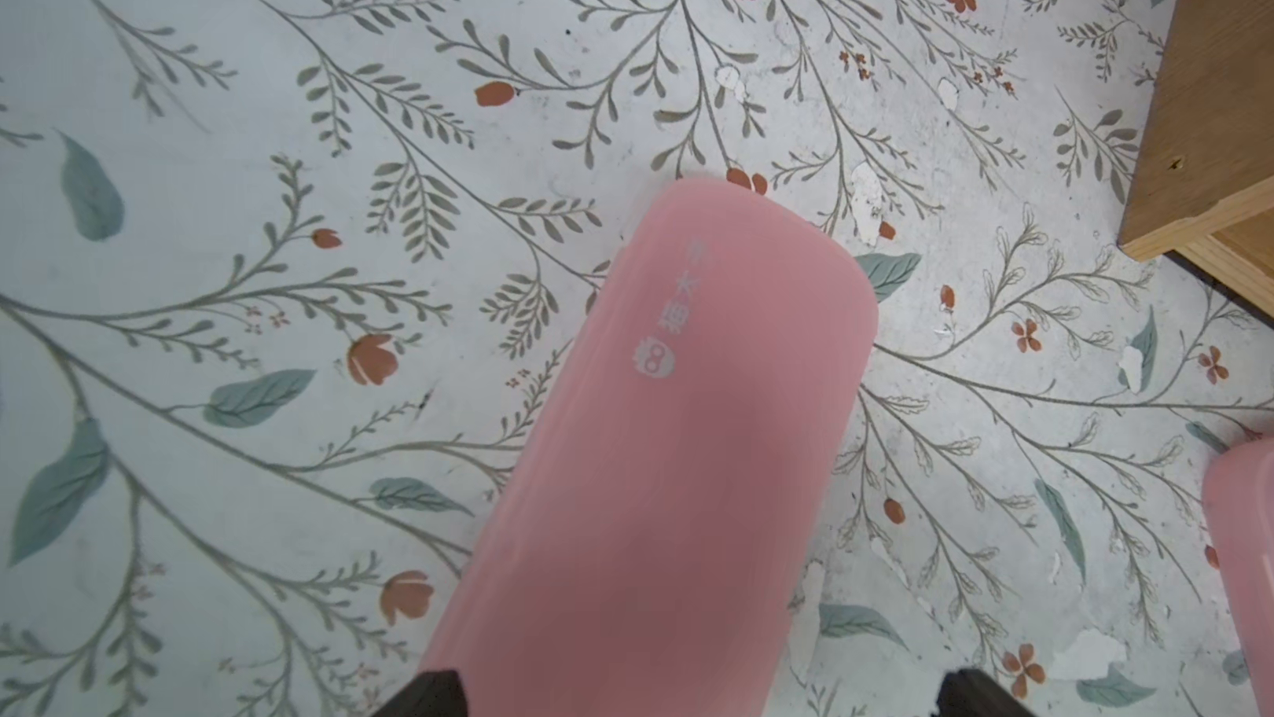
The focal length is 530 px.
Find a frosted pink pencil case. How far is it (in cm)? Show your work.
Pixel: (612, 628)
Endpoints: (503, 498), (788, 609)
Span in pixels = sqrt((788 - 503)^2 + (609 - 498)^2) = 306 px
Actual span: about 8.0 cm
Depth = focal length * actual span / span in pixels = 530 * 8.0 / 306 = 13.9 cm
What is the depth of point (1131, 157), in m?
0.21
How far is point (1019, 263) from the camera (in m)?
0.19
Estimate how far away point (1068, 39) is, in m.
0.21
